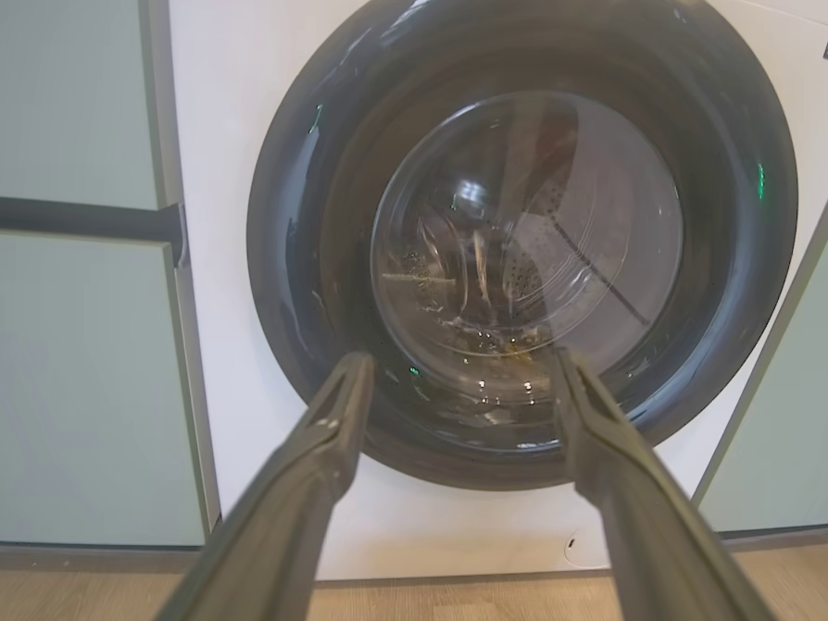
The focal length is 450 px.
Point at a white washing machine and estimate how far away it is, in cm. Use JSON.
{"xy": [531, 179], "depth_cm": 41.1}
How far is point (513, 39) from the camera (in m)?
0.33
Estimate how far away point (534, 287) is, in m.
0.46
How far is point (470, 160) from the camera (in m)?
0.39
